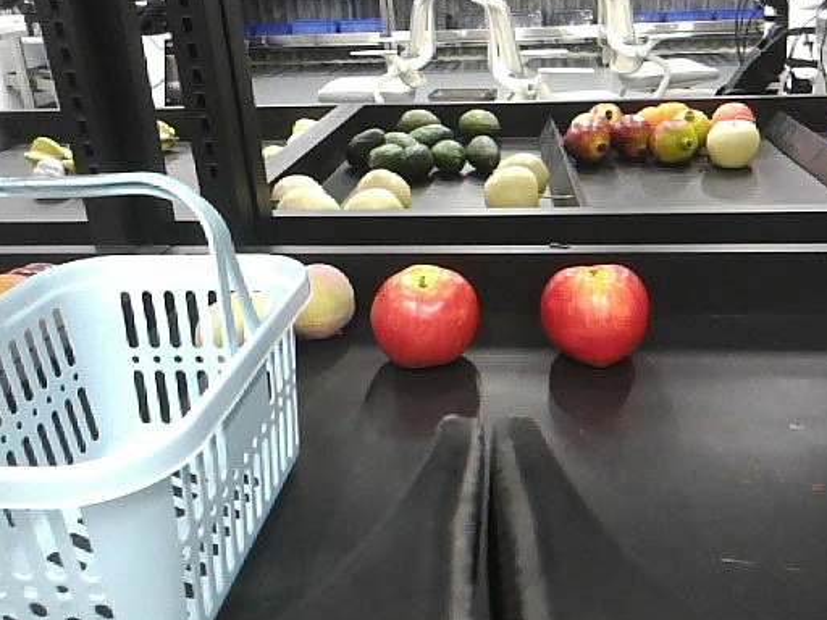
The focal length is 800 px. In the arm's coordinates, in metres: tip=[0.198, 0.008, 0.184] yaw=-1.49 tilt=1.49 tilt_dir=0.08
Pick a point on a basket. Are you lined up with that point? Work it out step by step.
Basket: at (89, 580)
Where the gripper would land, going straight down: below the image
Offset right in the image ~ -0.185 m
Offset up in the image ~ 0.186 m
Image right, in the arm's axes = (cos(yaw), sin(yaw)) = (cos(-1.49), sin(-1.49)) = (0.081, -0.997)
Image up, in the arm's axes = (-sin(yaw), cos(yaw)) = (0.997, 0.081)
Move = offset right * image right + offset up * image up = -0.185 * (0.081, -0.997) + 0.186 * (0.997, 0.081) = (0.170, 0.200) m
Target = tip + move = (0.198, 0.008) + (0.170, 0.200) = (0.368, 0.208) m
Distance to move = sqrt(0.170**2 + 0.200**2) = 0.262 m
Lined up (within 0.02 m)? 0.262 >= 0.02, so no
